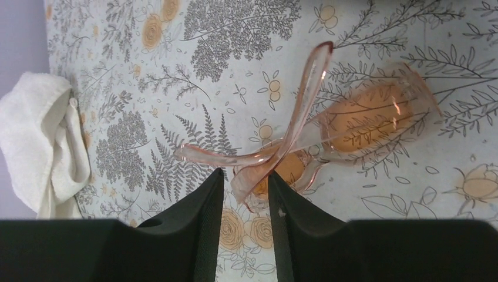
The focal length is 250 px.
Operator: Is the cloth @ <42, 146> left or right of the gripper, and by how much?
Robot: left by 13.4 in
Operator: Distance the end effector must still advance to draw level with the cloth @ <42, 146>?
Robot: ~7.0 in
